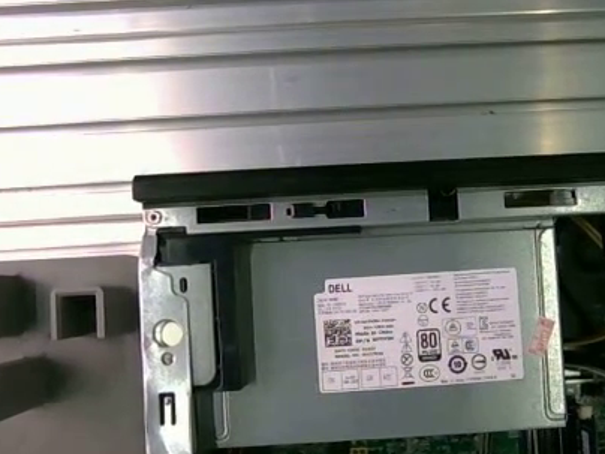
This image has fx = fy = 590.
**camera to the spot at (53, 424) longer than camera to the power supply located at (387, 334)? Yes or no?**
Yes

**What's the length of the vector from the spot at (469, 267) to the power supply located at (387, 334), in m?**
approx 0.040 meters

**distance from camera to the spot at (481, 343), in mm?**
That's 217 millimeters.

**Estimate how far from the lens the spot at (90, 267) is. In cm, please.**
Somewhere near 38.7 centimeters.

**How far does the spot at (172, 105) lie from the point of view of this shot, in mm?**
About 400 millimeters.

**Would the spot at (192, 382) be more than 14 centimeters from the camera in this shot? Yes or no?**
Yes

